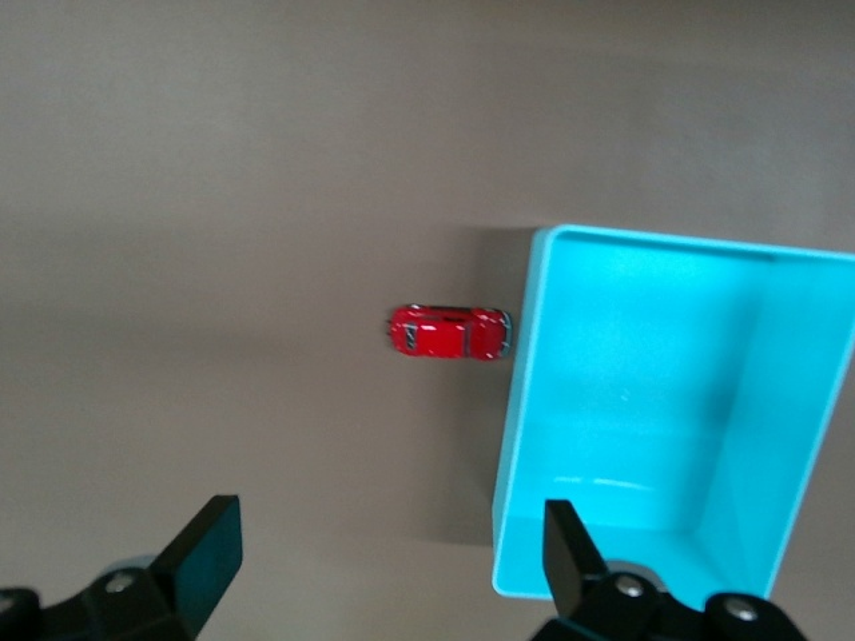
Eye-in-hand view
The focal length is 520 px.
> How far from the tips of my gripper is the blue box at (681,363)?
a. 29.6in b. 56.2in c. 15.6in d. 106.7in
c
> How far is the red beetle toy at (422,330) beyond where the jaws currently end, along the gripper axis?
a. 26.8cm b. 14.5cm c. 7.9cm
a
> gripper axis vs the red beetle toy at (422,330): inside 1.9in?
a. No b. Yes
b
